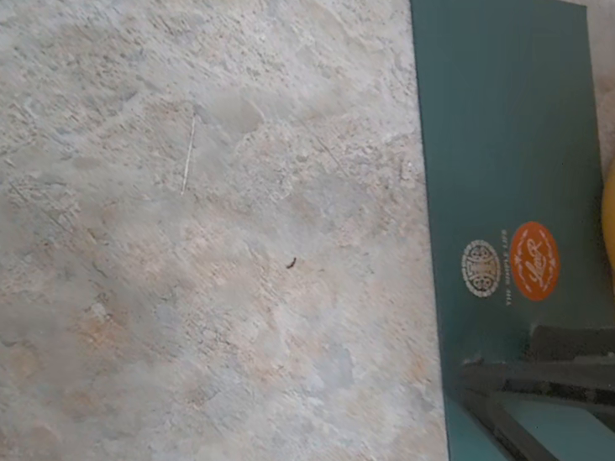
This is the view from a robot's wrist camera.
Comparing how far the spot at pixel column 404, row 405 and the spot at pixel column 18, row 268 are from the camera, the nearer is the spot at pixel column 18, row 268.
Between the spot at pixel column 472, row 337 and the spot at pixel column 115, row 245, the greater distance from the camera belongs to the spot at pixel column 472, row 337.
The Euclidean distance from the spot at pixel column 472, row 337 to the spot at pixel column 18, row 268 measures 16.0 centimeters.
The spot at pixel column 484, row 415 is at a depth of 20.4 centimeters.
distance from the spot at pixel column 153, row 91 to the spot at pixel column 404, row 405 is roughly 12.7 centimeters
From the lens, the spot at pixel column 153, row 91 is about 15.9 centimeters away.
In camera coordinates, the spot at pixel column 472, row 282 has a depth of 22.2 centimeters.
